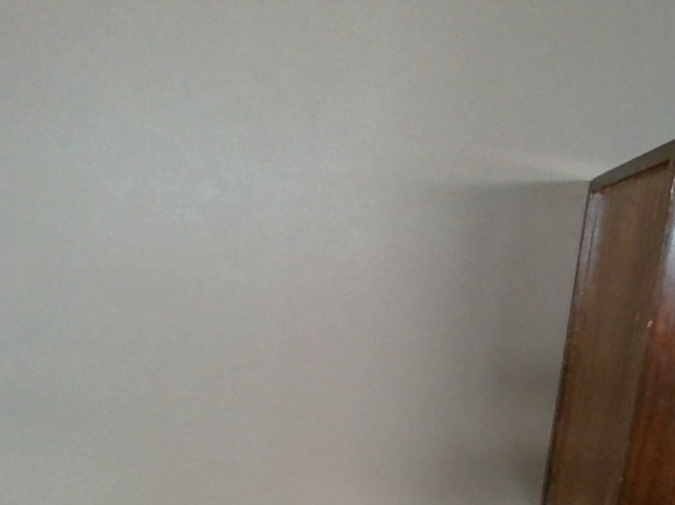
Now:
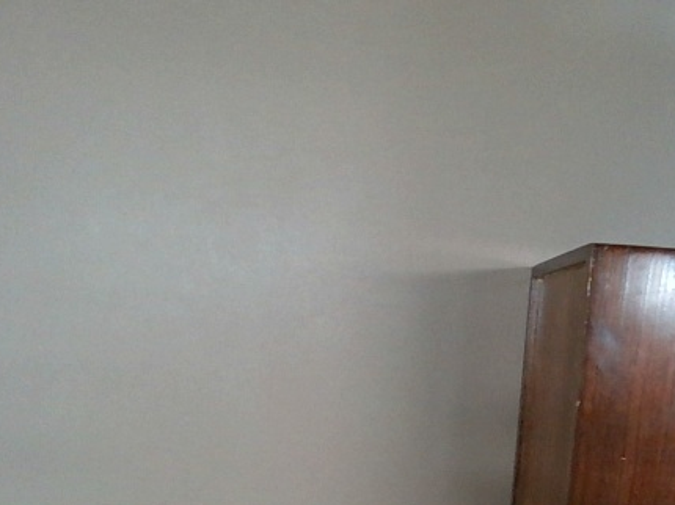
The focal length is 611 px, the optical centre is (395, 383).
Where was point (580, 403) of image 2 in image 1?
[651, 324]
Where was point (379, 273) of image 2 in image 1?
[419, 183]
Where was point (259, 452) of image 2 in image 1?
[285, 375]
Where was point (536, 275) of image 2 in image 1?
[594, 189]
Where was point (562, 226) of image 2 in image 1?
[626, 135]
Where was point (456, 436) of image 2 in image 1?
[495, 365]
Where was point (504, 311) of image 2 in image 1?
[556, 229]
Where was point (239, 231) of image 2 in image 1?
[267, 131]
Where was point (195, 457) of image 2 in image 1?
[216, 378]
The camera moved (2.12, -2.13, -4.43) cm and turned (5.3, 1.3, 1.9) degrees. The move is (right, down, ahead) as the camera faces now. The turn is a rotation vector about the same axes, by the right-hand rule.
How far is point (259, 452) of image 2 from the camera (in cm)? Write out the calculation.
In image 1: (285, 375)
Lens distortion: small
With the camera's turn undone = (285, 375) rotated by (-5.3, -1.3, -1.9) degrees = (271, 436)
Disparity in y = 436 − 452 = -16 px
Pixels from centre = 436 − 383 = 53 px
Depth = (focal length × move down − pixels from centre × move ahead) ÷ disparity = (611 × (-2.13) − 53 × (-4.43)) ÷ (-16) = (-1301.43 − (-234.79)) ÷ (-16) = -1066.64 ÷ (-16) = 66.7 cm
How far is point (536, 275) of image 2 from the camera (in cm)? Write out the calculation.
In image 1: (594, 189)
Lens distortion: small
With the camera's turn undone = (594, 189) rotated by (-5.3, -1.3, -1.9) degrees = (569, 245)
Disparity in x = 569 − 536 = 33 px
Pixels from centre = 569 − 395 = 174 px
Depth = (focal length × move right − pixels from centre × move ahead) ÷ disparity = (611 × 2.12 − 174 × (-4.43)) ÷ 33 = (1295.32 − (-770.82)) ÷ 33 = 2066.14 ÷ 33 = 62.6 cm
